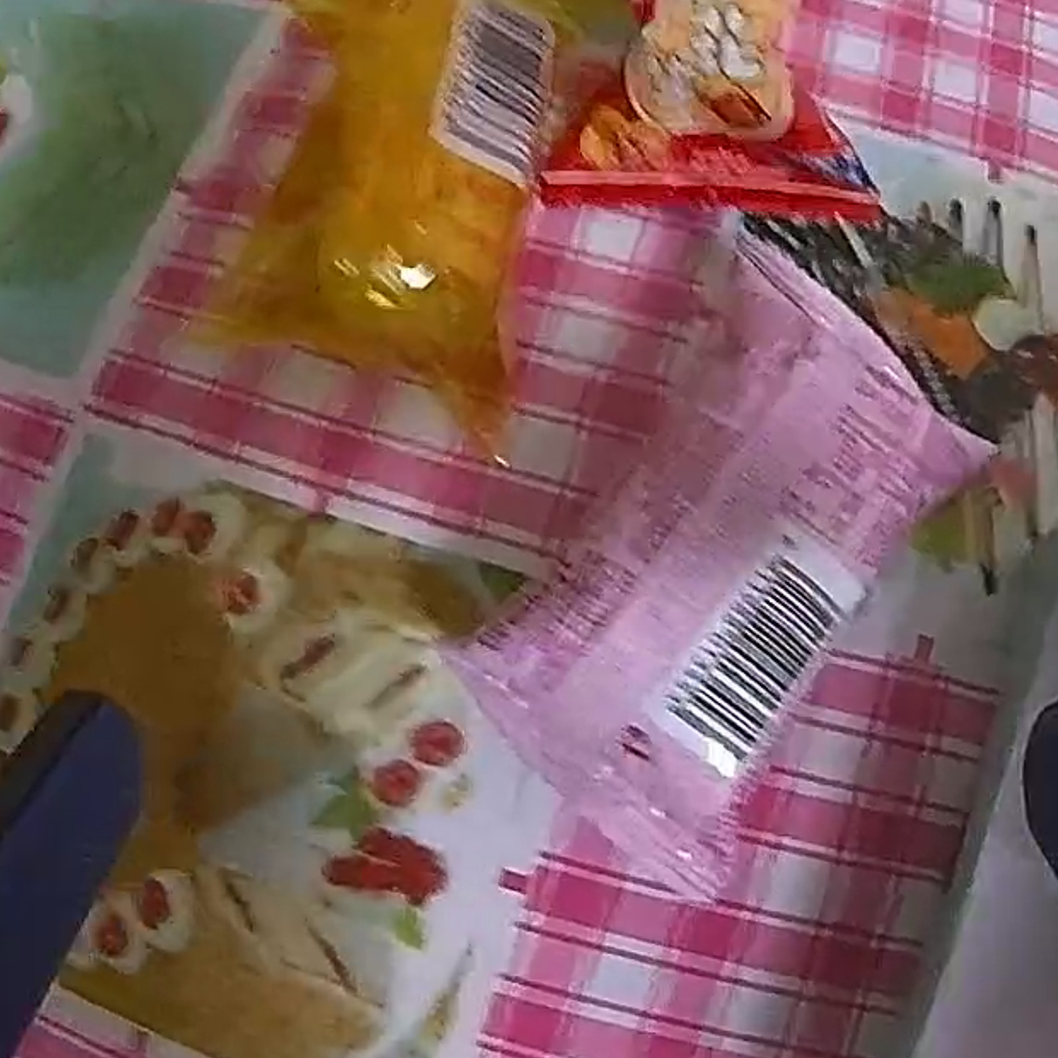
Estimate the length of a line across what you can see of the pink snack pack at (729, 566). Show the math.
True size ≈ 10.1 cm
Edge pixels: (566, 798), (887, 345)
Size in the image = √((887 − 566)² + (798 − 345)²) = 555 px
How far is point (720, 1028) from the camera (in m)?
0.168
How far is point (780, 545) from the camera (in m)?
0.170
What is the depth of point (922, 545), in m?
0.204
